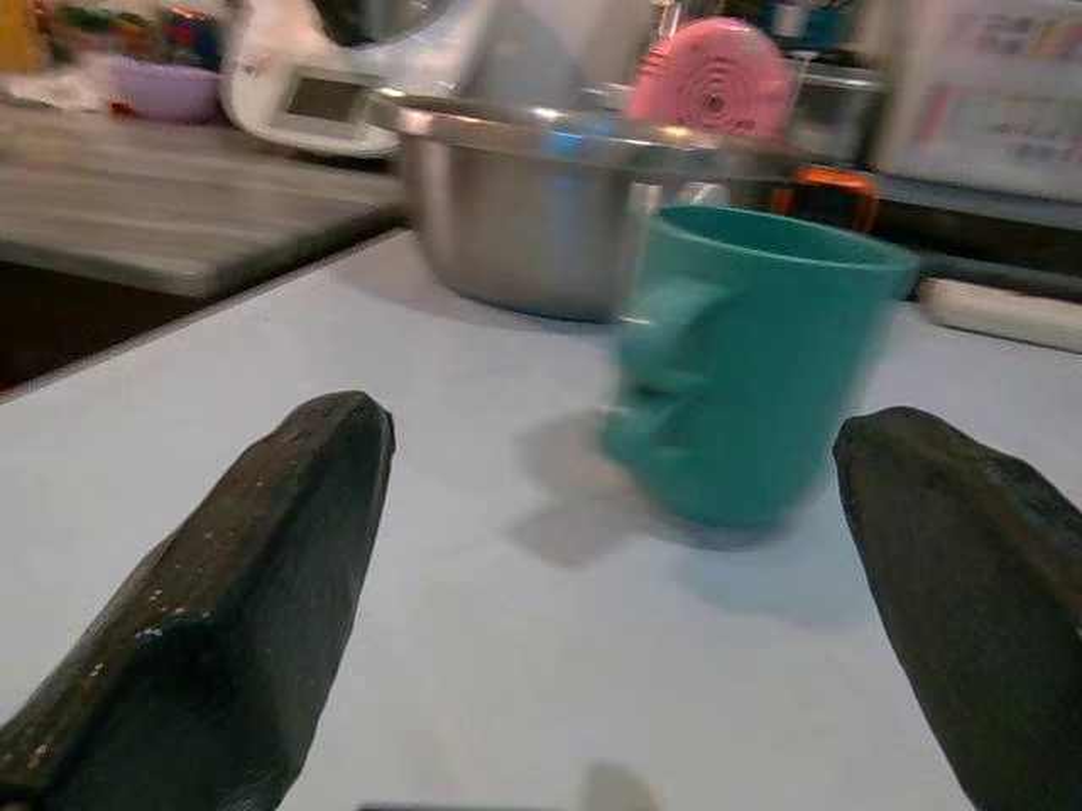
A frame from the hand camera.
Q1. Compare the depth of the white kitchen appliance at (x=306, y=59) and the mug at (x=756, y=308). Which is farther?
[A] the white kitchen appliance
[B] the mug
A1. A

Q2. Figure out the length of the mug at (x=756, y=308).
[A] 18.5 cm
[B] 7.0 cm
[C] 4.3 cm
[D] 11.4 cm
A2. D

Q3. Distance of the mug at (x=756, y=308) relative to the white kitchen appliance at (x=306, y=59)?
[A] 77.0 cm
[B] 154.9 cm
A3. A

